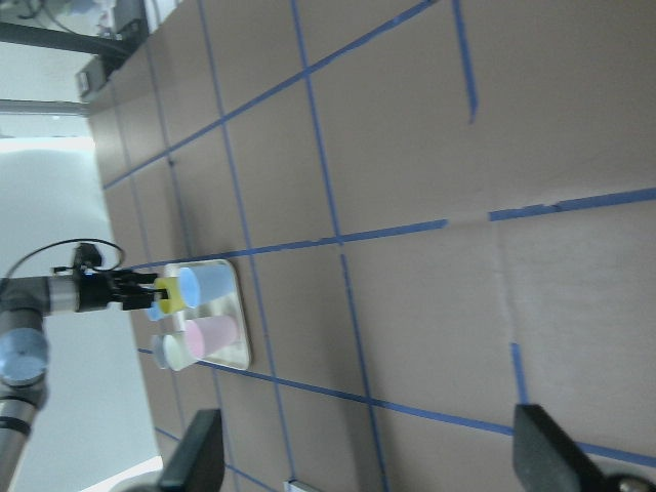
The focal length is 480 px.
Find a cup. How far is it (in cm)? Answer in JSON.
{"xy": [212, 333], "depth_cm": 89.3}
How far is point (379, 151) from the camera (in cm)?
60.0
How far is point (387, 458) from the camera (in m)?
0.685
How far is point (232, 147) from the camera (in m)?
0.845
